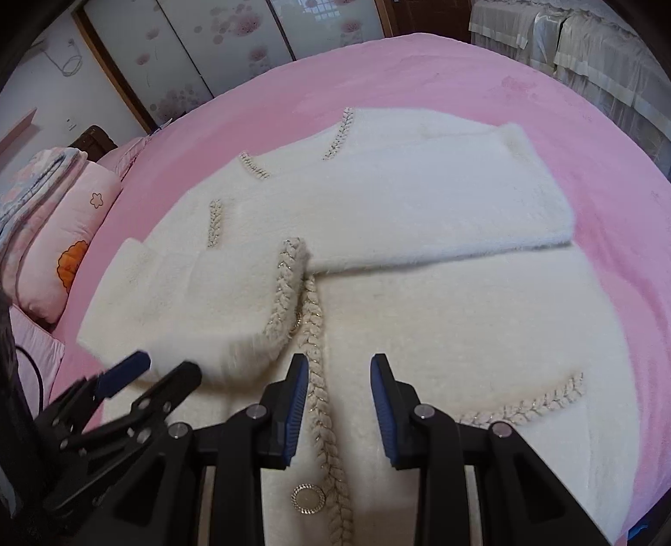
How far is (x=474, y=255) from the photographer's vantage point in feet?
0.60

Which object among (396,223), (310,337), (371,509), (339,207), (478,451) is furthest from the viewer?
(339,207)

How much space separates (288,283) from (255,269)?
0.04m

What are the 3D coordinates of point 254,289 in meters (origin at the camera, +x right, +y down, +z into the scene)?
(-0.067, 0.013, 0.210)

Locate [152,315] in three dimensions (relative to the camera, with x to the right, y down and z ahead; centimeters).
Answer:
(-21.3, 4.5, 24.9)

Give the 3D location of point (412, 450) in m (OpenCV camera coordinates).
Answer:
(0.022, 0.051, 0.061)

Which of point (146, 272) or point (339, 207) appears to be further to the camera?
point (146, 272)

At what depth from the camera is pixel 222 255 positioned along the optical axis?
0.824 feet

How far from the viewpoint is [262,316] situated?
190mm

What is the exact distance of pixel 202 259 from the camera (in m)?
0.26

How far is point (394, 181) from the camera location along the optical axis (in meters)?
0.25

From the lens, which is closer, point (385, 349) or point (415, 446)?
point (415, 446)

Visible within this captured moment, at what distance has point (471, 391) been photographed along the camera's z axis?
132 mm

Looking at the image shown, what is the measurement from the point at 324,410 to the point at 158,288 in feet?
0.84

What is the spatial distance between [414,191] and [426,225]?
47mm

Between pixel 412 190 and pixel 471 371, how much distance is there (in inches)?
6.78

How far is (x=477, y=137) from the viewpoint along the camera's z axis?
0.26 meters

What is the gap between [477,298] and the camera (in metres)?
0.17

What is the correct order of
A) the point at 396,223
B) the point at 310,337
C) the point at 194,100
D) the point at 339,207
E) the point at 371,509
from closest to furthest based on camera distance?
the point at 371,509, the point at 310,337, the point at 396,223, the point at 339,207, the point at 194,100

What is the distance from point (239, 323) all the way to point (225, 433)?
0.13m

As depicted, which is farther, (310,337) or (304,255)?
(304,255)

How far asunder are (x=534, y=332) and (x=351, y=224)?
0.573ft

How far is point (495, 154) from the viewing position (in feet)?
0.77
